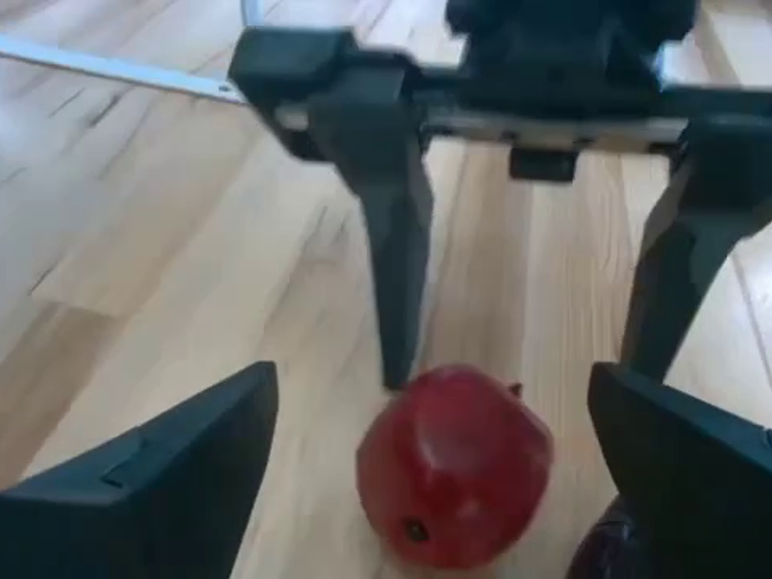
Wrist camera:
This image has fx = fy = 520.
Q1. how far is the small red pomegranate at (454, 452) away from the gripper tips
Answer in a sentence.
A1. The small red pomegranate at (454, 452) is located 1.4 centimetres from the end effector's fingertips.

